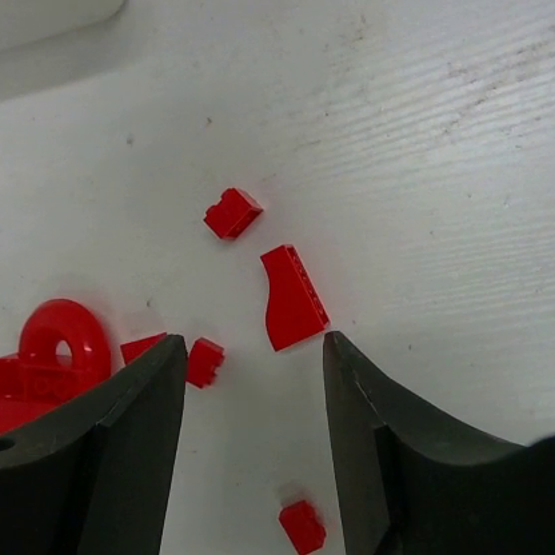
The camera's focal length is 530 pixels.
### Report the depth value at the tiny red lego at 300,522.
0.191 m

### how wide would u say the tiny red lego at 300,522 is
0.012 m

